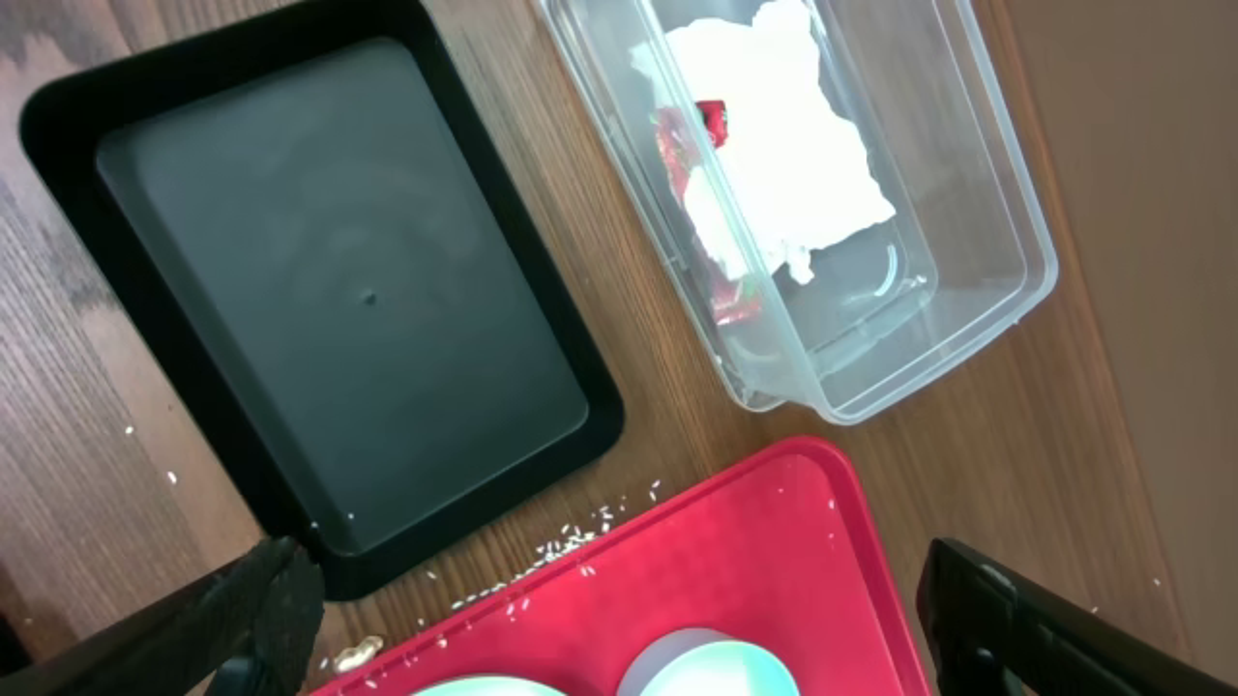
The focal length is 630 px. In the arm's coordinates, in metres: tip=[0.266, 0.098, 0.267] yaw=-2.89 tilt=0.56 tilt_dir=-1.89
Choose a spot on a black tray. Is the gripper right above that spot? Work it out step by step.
Black tray: at (267, 165)
Spot straight below the gripper: (460, 409)
Gap right in the picture ≈ -0.101 m
Gap up in the picture ≈ 0.130 m
Picture right, in the arm's axes = (cos(yaw), sin(yaw)) = (cos(-2.89), sin(-2.89)) = (-0.969, -0.249)
Picture up, in the arm's axes = (-sin(yaw), cos(yaw)) = (0.249, -0.969)
Move = gap right * picture right + gap up * picture up = -0.101 * (-0.969, -0.249) + 0.130 * (0.249, -0.969) = (0.130, -0.101) m
Goal = tip + move = (0.266, 0.098) + (0.130, -0.101) = (0.396, -0.003) m
Distance to move = sqrt(0.130^2 + (-0.101)^2) = 0.165 m
Lined up (within 0.02 m)? 0.165 >= 0.02, so no
